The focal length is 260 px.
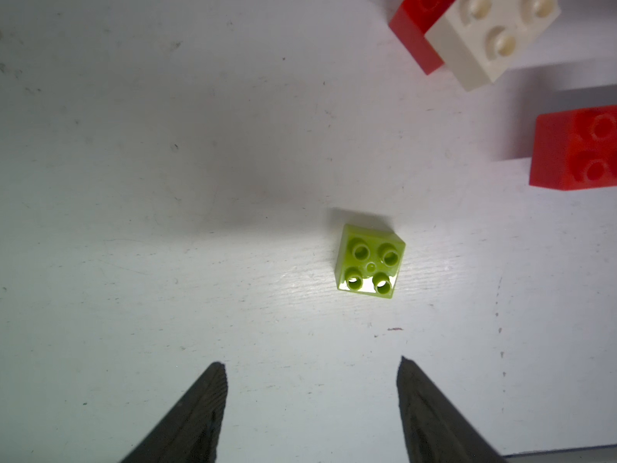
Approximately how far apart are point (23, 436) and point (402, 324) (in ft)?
0.978

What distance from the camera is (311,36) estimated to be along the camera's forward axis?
0.428ft

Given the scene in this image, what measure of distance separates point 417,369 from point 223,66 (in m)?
0.156

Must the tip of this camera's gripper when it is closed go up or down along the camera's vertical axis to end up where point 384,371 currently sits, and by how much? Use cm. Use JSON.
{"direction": "down", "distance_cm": 4.4}

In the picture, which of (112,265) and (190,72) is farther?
(112,265)

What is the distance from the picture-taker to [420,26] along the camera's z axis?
4.39 inches

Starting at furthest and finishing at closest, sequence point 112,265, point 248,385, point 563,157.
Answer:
point 248,385, point 112,265, point 563,157

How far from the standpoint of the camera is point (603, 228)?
0.497ft

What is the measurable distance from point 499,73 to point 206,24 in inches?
5.40

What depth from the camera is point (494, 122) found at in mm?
138

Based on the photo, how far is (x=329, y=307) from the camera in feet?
0.561

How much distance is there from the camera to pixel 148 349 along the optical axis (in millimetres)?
182

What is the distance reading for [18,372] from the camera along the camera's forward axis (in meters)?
0.190

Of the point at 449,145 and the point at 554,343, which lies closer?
the point at 449,145

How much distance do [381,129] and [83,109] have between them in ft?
0.536

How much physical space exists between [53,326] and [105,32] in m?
0.177

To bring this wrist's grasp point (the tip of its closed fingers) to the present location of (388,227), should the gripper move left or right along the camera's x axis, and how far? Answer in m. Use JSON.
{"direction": "right", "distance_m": 0.047}

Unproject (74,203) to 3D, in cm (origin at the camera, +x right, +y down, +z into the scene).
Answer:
(-13.9, -1.6, 15.7)

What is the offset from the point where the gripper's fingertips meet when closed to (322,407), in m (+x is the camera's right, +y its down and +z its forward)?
(0.008, 0.072, 0.097)

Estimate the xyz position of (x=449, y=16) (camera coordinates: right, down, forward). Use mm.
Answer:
(54, -77, 96)

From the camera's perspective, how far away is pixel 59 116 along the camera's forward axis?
0.144 meters

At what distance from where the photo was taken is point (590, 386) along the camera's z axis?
0.598ft

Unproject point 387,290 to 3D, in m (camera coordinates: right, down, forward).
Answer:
(0.044, 0.030, 0.142)

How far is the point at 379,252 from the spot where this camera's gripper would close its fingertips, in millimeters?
68

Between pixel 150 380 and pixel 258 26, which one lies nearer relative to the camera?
pixel 258 26

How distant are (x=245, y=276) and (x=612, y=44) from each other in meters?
0.229

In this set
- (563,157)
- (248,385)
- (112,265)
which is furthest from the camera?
(248,385)
